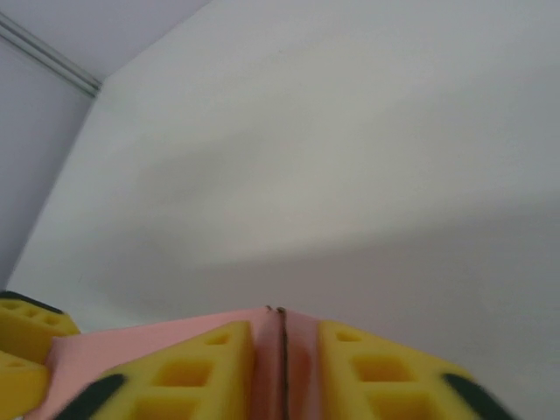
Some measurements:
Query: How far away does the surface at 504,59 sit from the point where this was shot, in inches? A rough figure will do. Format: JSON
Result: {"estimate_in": 8}
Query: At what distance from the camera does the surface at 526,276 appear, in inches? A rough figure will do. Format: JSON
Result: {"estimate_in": 6}
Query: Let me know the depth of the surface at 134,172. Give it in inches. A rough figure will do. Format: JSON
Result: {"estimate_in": 18}
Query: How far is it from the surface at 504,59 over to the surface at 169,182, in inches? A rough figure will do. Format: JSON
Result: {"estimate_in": 13}
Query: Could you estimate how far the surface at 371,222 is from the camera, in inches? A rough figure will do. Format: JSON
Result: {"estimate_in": 8}
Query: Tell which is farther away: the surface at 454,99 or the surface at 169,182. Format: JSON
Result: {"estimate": "surface at 169,182"}
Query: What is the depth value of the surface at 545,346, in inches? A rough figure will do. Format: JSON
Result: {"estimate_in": 5}
